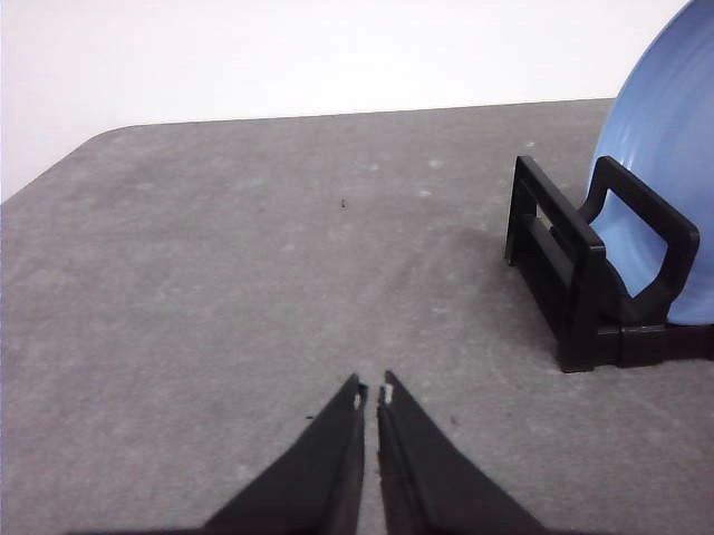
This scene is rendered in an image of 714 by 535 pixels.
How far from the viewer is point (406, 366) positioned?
0.293m

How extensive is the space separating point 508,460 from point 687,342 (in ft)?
0.405

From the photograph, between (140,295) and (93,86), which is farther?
(93,86)

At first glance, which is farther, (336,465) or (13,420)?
(13,420)

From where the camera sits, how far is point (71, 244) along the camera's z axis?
44.3cm

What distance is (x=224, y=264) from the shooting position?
0.398 m

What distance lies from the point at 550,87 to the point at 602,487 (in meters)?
0.595

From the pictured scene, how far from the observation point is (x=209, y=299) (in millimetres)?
361

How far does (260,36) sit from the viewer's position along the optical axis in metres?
0.663

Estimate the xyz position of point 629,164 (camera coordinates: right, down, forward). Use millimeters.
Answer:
(183, -72, 360)

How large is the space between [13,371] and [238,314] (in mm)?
136

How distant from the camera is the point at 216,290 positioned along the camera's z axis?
0.369 metres

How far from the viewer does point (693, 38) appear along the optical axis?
319 millimetres

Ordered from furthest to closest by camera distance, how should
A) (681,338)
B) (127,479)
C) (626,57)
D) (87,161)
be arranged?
(626,57), (87,161), (681,338), (127,479)

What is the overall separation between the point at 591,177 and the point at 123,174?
0.489 metres

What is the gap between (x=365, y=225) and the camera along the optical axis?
0.438 meters

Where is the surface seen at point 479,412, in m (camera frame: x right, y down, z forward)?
(0.056, 0.076, 0.262)

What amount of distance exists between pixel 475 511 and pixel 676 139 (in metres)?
0.344

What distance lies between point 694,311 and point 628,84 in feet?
0.582

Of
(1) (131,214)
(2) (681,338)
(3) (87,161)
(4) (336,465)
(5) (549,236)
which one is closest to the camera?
(4) (336,465)

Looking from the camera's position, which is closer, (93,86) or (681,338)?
(681,338)

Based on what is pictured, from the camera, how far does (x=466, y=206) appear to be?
1.494 feet

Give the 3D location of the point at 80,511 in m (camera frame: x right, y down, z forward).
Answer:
(-0.131, 0.110, 0.228)
